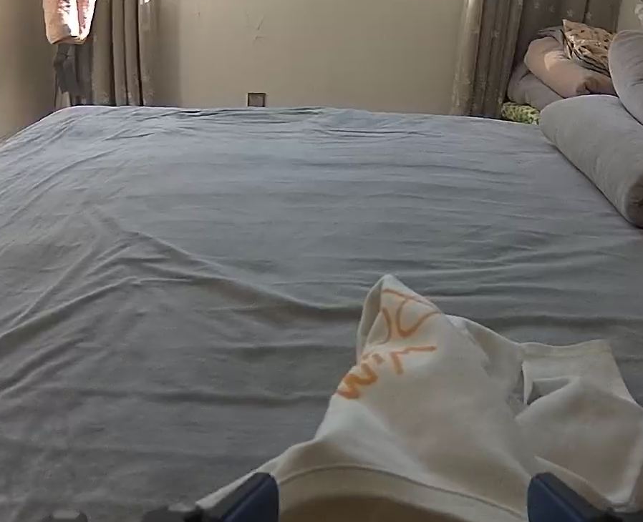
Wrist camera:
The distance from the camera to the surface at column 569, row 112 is 3.5 feet.
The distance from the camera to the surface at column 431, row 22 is 7.5 feet.
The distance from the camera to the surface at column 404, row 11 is 7.5 feet.
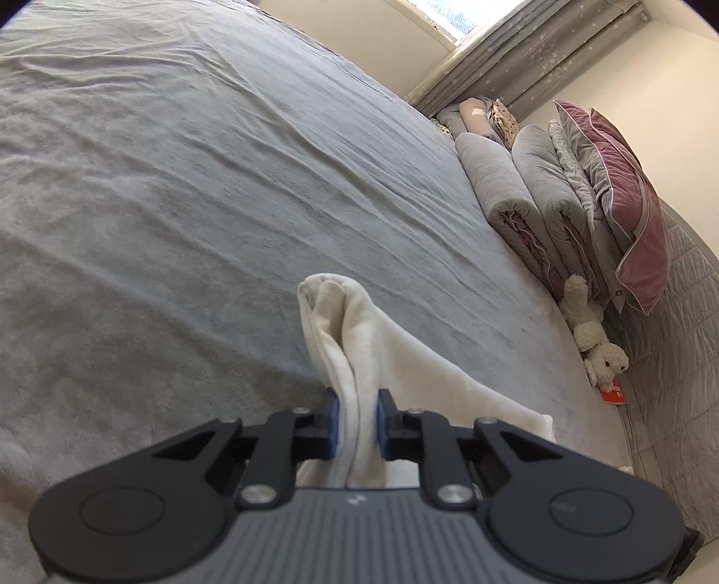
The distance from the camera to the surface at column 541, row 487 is 0.2 feet.
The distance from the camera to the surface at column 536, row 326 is 1.9 feet.
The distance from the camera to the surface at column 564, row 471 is 0.2 feet.
